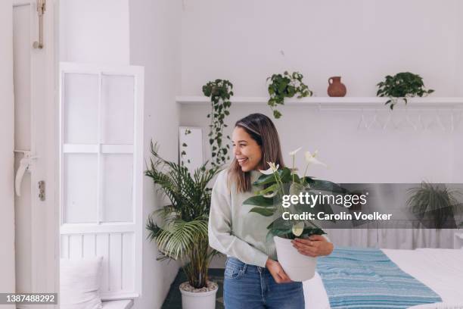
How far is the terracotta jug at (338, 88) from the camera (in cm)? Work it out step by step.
Edge pixels: (336, 76), (336, 97)
Actual size ≈ 21.3 cm
Apparent size = 97 - 76 = 21 px
Focal length ≈ 400 px
Depth = focal length * actual size / apparent size = 400 * 21.3 / 21 = 405.7 cm
